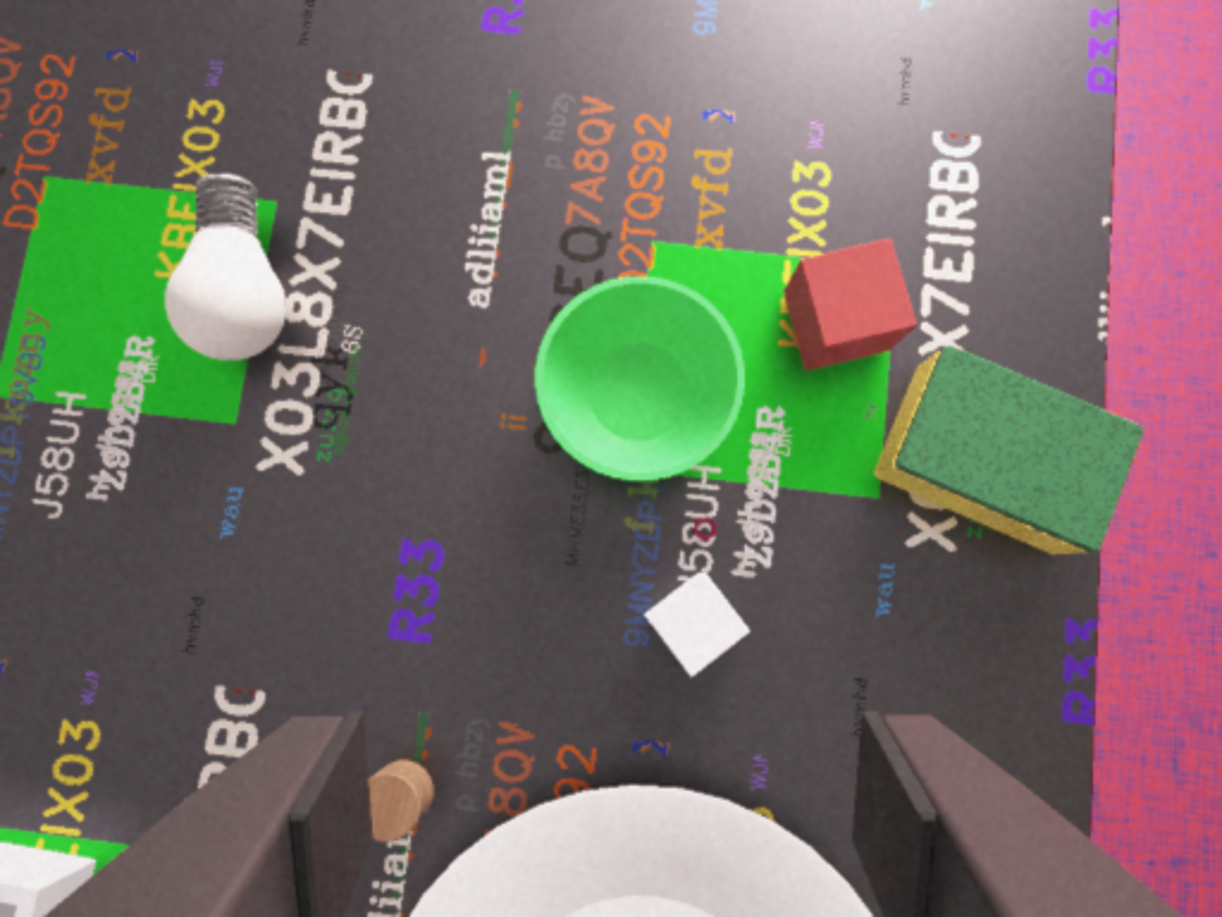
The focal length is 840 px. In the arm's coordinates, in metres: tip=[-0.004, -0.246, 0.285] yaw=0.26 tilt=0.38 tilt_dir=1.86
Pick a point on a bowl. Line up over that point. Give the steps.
Bowl: pixel (640, 378)
Going straight down, the gripper lands at: (621, 630)
Offset right in the image: about 0.009 m
Offset up in the image: about 0.113 m
Image right, in the arm's axes = (cos(yaw), sin(yaw)) = (cos(0.26), sin(0.26)) = (0.966, 0.257)
Image up, in the arm's axes = (-sin(yaw), cos(yaw)) = (-0.257, 0.966)
Move = offset right * image right + offset up * image up = 0.009 * (0.966, 0.257) + 0.113 * (-0.257, 0.966) = (-0.020, 0.111) m
Goal = tip + move = (-0.004, -0.246) + (-0.020, 0.111) = (-0.024, -0.135) m
Length of the move = sqrt((-0.020)^2 + 0.111^2) = 0.113 m
Lined up before moving (within 0.02 m)? 0.113 >= 0.02, so no
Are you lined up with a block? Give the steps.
Block: pixel (698, 624)
Going straight down, the gripper lands at: (621, 630)
Offset right in the image: about 0.031 m
Offset up in the image: about 0.004 m
Image right, in the arm's axes = (cos(yaw), sin(yaw)) = (cos(0.26), sin(0.26)) = (0.966, 0.257)
Image up, in the arm's axes = (-sin(yaw), cos(yaw)) = (-0.257, 0.966)
Move = offset right * image right + offset up * image up = 0.031 * (0.966, 0.257) + 0.004 * (-0.257, 0.966) = (0.029, 0.012) m
Goal = tip + move = (-0.004, -0.246) + (0.029, 0.012) = (0.025, -0.234) m
Length of the move = sqrt(0.029^2 + 0.012^2) = 0.031 m
Lined up (within 0.02 m)? 0.031 >= 0.02, so no
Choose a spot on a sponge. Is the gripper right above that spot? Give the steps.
Sponge: pixel (1010, 452)
Going straight down, the gripper lands at: (621, 630)
Offset right in the image: about 0.161 m
Offset up in the image: about 0.073 m
Image right, in the arm's axes = (cos(yaw), sin(yaw)) = (cos(0.26), sin(0.26)) = (0.966, 0.257)
Image up, in the arm's axes = (-sin(yaw), cos(yaw)) = (-0.257, 0.966)
Move = offset right * image right + offset up * image up = 0.161 * (0.966, 0.257) + 0.073 * (-0.257, 0.966) = (0.137, 0.112) m
Goal = tip + move = (-0.004, -0.246) + (0.137, 0.112) = (0.133, -0.134) m
Length of the move = sqrt(0.137^2 + 0.112^2) = 0.177 m
Lined up (within 0.02 m)? 0.177 >= 0.02, so no
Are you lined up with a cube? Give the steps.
Cube: pixel (848, 304)
Going straight down, the gripper lands at: (621, 630)
Offset right in the image: about 0.096 m
Offset up in the image: about 0.136 m
Image right, in the arm's axes = (cos(yaw), sin(yaw)) = (cos(0.26), sin(0.26)) = (0.966, 0.257)
Image up, in the arm's axes = (-sin(yaw), cos(yaw)) = (-0.257, 0.966)
Move = offset right * image right + offset up * image up = 0.096 * (0.966, 0.257) + 0.136 * (-0.257, 0.966) = (0.058, 0.156) m
Goal = tip + move = (-0.004, -0.246) + (0.058, 0.156) = (0.054, -0.090) m
Length of the move = sqrt(0.058^2 + 0.156^2) = 0.166 m
Lined up (within 0.02 m)? 0.166 >= 0.02, so no
